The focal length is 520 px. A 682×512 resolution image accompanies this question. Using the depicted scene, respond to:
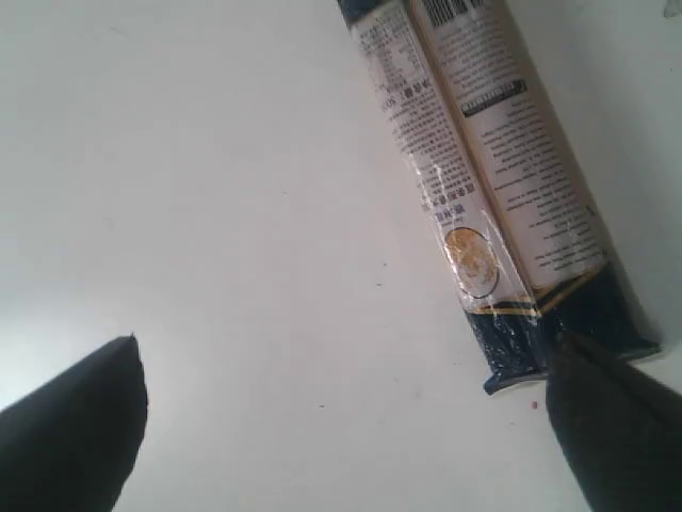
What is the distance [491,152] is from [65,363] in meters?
0.43

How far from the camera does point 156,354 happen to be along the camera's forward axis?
1.492 ft

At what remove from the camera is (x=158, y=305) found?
451 millimetres

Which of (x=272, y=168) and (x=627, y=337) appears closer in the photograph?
(x=627, y=337)

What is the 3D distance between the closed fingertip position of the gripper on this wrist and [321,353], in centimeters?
27.5

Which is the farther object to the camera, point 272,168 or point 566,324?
point 272,168

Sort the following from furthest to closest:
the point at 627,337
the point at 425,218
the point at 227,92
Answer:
the point at 227,92 > the point at 425,218 > the point at 627,337

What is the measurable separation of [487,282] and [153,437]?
327 mm

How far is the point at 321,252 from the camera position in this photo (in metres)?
0.38

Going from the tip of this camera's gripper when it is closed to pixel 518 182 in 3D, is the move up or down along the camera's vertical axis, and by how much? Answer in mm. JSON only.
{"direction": "up", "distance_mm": 60}

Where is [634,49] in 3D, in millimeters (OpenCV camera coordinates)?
(164, -102, 295)

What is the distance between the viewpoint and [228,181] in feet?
1.36

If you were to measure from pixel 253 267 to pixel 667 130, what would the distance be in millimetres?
287

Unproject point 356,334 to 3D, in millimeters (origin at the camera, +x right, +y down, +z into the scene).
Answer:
(12, 73, 376)

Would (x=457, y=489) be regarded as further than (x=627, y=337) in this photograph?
Yes

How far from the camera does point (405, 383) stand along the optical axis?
0.36 meters

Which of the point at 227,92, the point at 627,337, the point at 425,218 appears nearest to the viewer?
the point at 627,337

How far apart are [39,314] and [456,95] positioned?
1.448 feet

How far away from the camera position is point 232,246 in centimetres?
41.6

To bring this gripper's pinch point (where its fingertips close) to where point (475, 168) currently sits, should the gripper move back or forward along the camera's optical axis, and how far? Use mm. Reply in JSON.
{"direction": "forward", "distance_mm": 186}

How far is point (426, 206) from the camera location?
32.6cm

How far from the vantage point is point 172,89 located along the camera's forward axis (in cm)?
43.0

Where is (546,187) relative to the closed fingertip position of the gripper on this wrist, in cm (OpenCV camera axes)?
(11.3, -5.7, 17.4)

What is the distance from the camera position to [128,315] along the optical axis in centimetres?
46.5

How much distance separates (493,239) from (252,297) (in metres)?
0.20

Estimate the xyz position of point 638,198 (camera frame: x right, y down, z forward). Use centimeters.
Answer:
(16.9, -1.9, 30.0)

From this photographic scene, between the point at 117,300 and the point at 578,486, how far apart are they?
384mm
